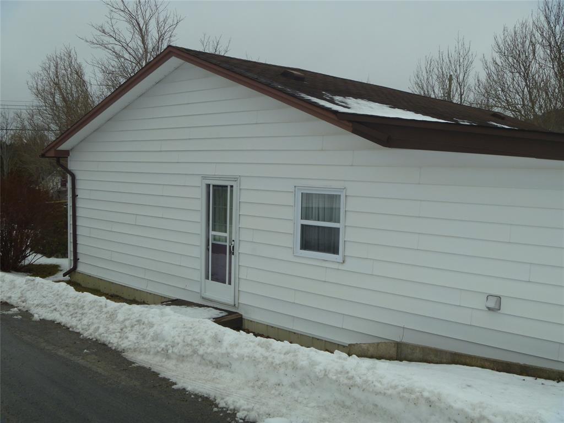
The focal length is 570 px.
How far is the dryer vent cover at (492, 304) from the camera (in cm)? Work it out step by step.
Opposite edges: (493, 294), (493, 311)
Physical size ≈ 18.3 cm
Size in the image = 311 − 294 = 17 px
Distance from the camera = focal length × physical size / size in the image = 570 × 18.3 / 17 = 613.6 cm
